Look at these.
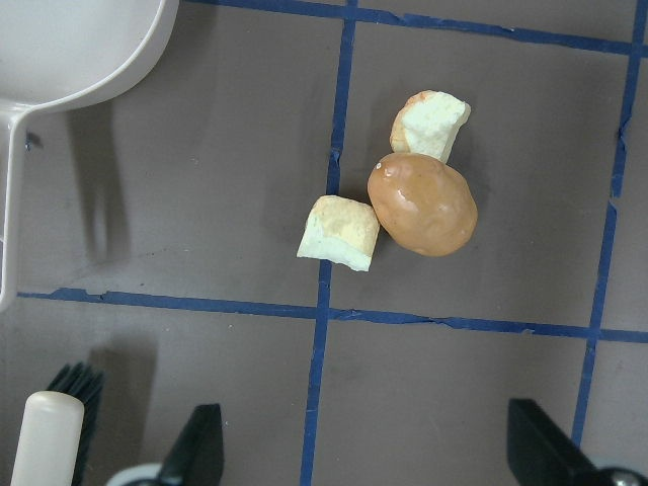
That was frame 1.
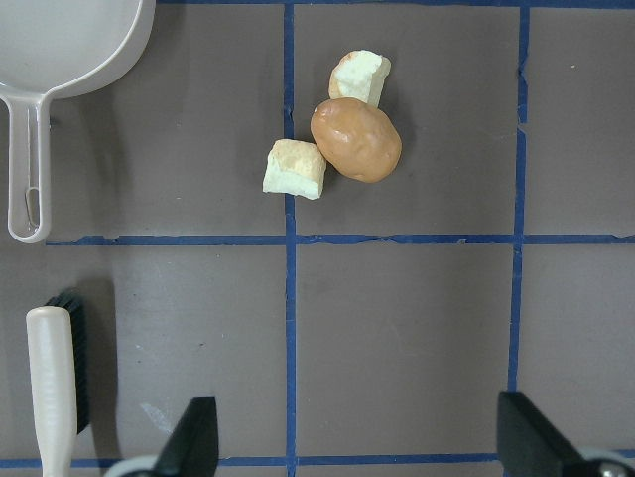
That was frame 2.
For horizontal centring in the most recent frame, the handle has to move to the right.
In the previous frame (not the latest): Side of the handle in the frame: left.
